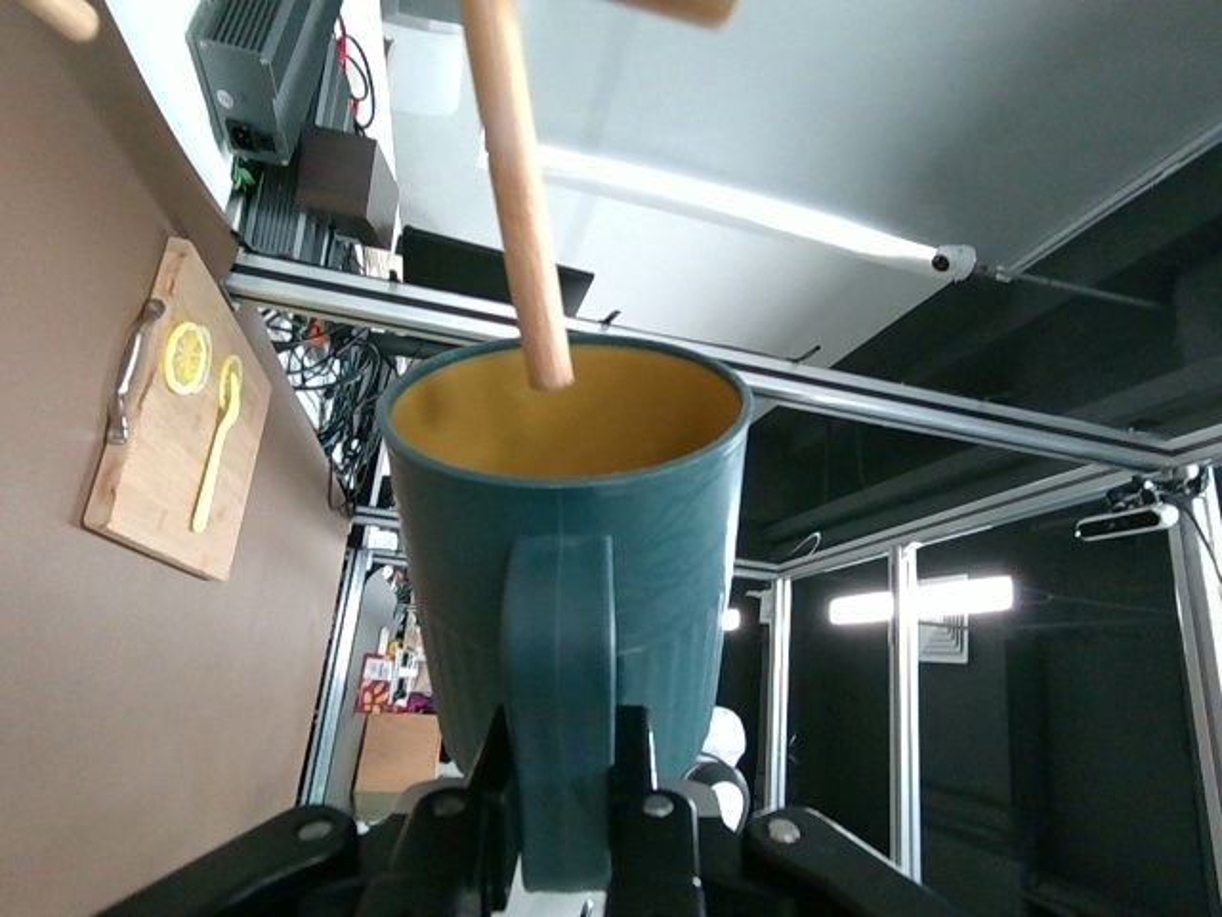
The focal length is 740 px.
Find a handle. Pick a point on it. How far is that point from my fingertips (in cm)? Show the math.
Where the fingertips would meet: at (570, 746), depth ≈ 16.4 cm
Handle: at (560, 688), depth ≈ 12.0 cm
Forward = object depth - fingertip depth = 12.0 - 16.4 = -4.4 cm
Right of the fingertips ≈ 0.1 cm
Down from the fingertips ≈ -2.6 cm
Distance = √(forward² + right² + down²) = √((-4.4)² + 0.1² + (-2.6)²) = 5.1 cm
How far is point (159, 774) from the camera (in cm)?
76.1
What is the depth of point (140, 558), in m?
0.630
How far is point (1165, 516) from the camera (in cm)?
90.3
